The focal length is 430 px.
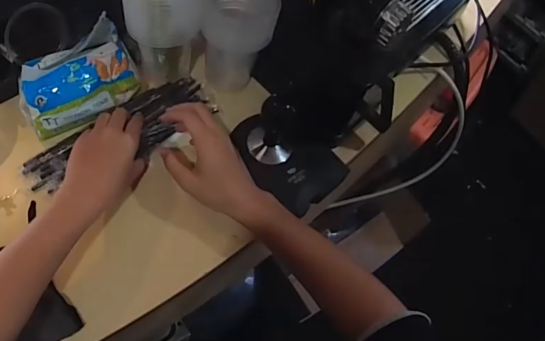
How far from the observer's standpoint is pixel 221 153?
44.3cm

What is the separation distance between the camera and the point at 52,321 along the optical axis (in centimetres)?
38.5

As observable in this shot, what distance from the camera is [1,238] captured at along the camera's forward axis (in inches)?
16.58

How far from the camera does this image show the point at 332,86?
0.513 meters

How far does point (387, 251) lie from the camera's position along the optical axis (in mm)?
1291

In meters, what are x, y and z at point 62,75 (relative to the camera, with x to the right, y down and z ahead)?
(-0.248, -0.111, 0.459)

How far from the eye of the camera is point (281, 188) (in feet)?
1.693

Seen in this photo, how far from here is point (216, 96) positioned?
573mm

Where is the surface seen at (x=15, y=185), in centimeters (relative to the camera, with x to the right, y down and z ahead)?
(-30.5, 2.7, 45.5)

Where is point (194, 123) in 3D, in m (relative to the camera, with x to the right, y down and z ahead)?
(-0.082, -0.050, 0.447)

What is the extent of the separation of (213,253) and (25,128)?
0.975ft

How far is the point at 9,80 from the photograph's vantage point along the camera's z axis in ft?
1.616

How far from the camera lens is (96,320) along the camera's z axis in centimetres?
40.3
